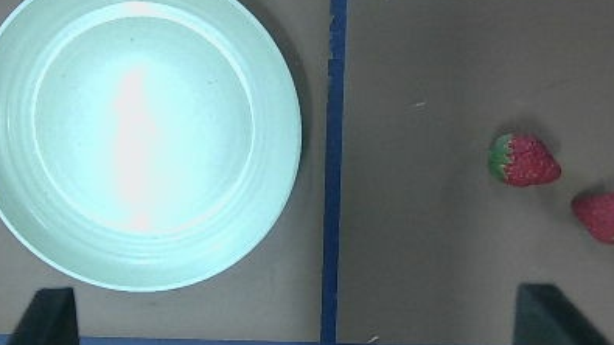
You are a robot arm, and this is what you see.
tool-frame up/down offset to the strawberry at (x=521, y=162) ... down 35 mm
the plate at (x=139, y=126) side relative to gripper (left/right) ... left
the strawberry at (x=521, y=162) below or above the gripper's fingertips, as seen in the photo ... above
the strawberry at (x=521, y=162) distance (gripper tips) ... 295 mm
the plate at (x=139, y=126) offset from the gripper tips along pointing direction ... 284 mm
